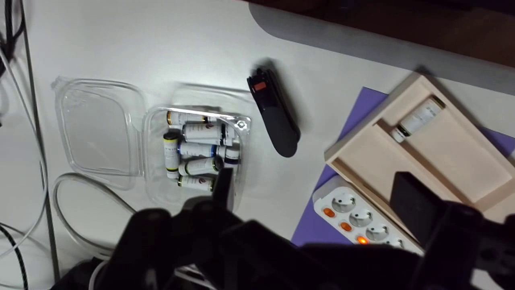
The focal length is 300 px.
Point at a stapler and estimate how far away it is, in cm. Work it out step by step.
Position in the image: (277, 118)
Endpoints: (257, 68), (294, 155)
Size in pixels = sqrt((294 - 257)^2 + (155 - 68)^2) = 95 px
True size ≈ 13.4 cm
Depth = focal length * true size / size in pixels = 300 * 13.4 / 95 = 42.3 cm
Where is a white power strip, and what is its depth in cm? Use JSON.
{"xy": [336, 193], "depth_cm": 47.9}
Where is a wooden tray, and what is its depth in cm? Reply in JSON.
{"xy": [406, 151], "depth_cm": 45.1}
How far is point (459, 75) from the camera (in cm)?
41.8
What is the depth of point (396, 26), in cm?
40.0
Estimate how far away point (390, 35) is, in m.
0.404
